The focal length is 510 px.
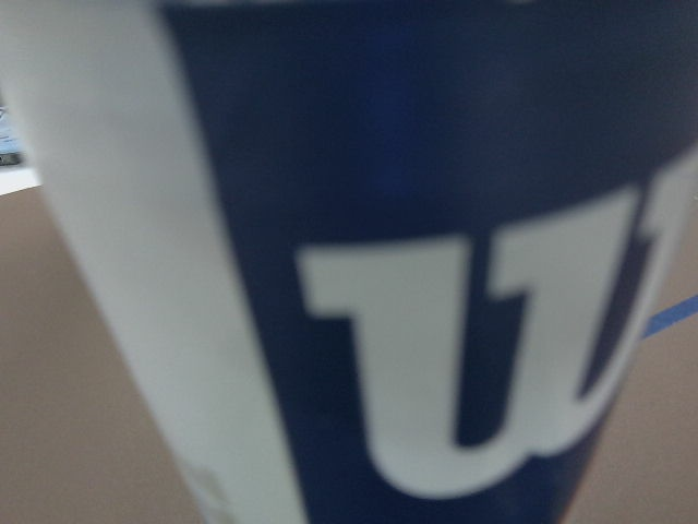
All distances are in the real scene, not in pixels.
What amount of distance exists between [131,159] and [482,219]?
0.213 feet

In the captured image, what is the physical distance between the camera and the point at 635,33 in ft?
0.318

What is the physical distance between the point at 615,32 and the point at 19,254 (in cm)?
42.7

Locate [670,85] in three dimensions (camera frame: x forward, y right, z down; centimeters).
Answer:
(11.7, 7.4, -4.1)

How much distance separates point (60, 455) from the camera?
0.244m

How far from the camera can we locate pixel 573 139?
0.098 meters

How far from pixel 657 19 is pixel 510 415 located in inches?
3.55

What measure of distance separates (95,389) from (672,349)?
12.18 inches

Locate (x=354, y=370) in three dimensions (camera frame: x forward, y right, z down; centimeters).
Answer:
(9.4, 0.1, 2.0)

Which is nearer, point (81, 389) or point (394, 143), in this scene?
point (394, 143)

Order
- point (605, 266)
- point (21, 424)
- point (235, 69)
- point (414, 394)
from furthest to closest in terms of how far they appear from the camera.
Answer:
point (21, 424) → point (605, 266) → point (414, 394) → point (235, 69)

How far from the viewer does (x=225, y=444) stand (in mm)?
119

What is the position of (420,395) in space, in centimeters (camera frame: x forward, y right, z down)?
(10.1, 1.4, 2.6)

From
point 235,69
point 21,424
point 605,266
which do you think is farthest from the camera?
point 21,424

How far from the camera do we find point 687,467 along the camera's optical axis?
8.42 inches

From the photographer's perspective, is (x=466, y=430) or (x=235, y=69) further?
(x=466, y=430)

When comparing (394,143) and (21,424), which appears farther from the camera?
(21,424)

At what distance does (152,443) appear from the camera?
245 millimetres

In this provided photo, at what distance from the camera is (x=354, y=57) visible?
0.235ft

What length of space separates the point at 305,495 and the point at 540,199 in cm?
8.0

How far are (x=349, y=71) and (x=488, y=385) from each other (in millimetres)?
73

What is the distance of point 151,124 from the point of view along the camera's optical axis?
0.086m

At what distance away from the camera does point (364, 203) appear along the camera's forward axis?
80mm
